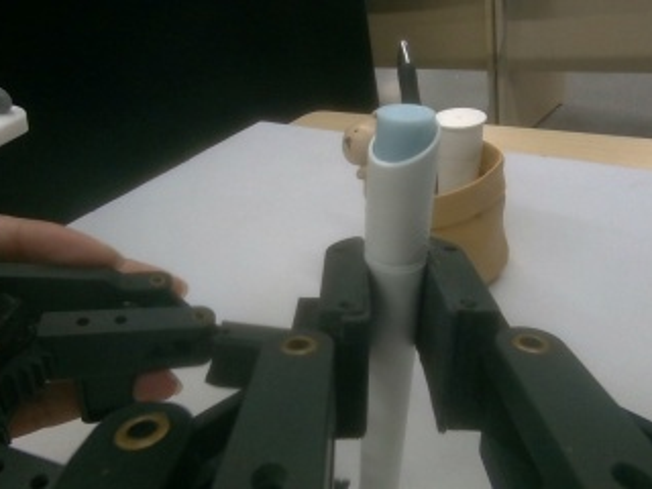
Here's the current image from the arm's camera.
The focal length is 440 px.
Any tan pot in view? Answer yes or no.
yes

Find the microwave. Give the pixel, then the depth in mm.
The camera can't see the microwave from here.

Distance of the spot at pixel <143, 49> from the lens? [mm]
Close to 698 mm.

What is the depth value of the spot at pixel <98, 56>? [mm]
Estimated at 642 mm.

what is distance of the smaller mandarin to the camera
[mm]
This photo doesn't show any smaller mandarin.

